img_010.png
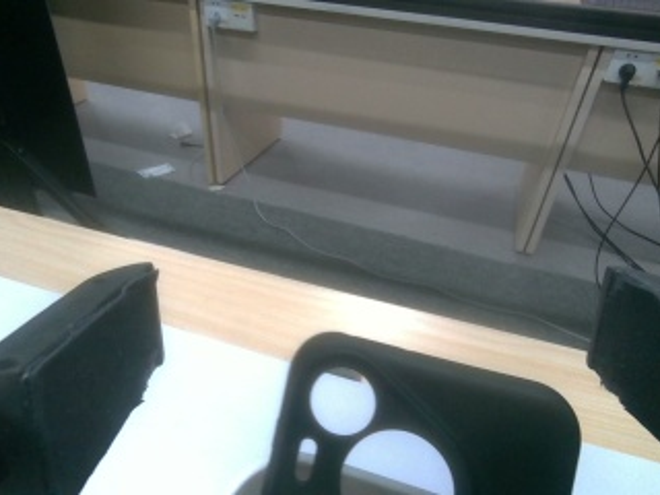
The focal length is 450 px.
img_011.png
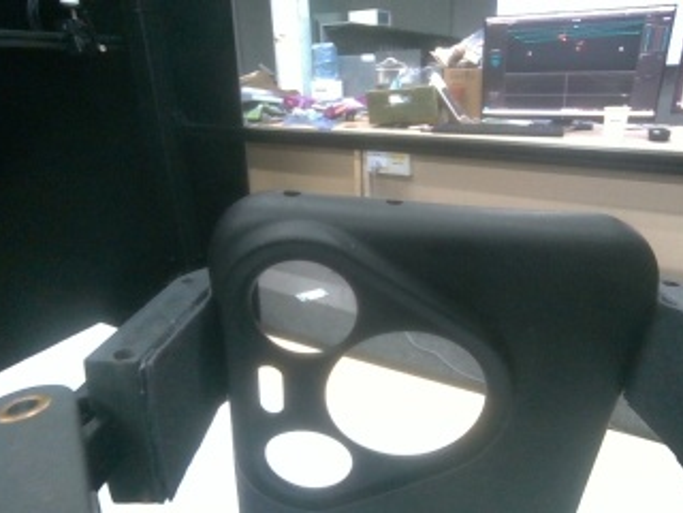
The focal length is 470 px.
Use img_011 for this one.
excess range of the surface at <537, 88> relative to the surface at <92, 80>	0.9 feet
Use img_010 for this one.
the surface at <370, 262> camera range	4.8 feet
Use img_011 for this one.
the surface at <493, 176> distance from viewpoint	5.0 feet
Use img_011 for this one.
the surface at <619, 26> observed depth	4.8 feet
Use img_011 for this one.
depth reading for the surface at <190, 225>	5.3 feet
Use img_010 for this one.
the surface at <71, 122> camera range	4.2 feet
